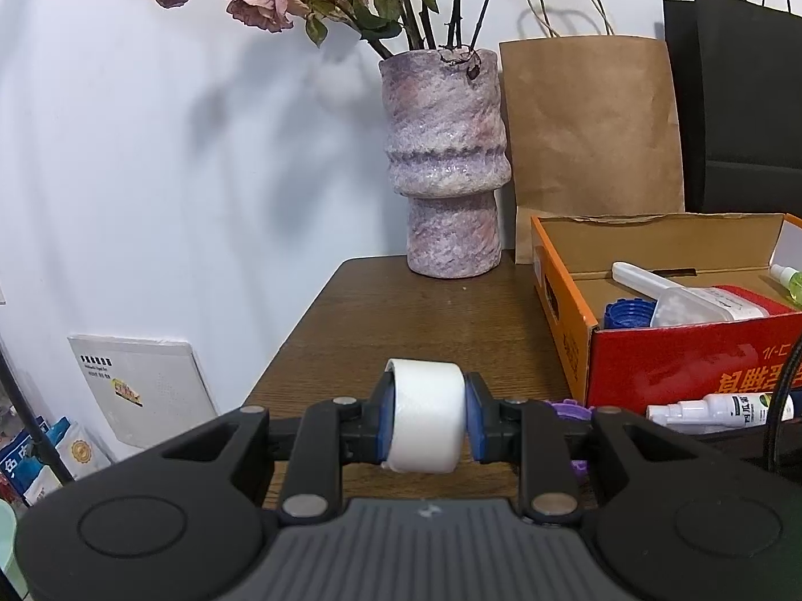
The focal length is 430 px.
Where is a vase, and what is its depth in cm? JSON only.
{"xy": [441, 98], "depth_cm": 38.2}
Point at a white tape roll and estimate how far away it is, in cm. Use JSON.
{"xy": [429, 407], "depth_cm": 11.9}
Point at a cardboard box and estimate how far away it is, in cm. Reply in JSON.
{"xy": [628, 368], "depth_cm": 21.0}
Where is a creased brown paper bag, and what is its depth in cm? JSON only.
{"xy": [591, 103], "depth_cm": 42.9}
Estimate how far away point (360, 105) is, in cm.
51.8
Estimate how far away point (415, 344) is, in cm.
35.2
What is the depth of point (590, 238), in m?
0.419
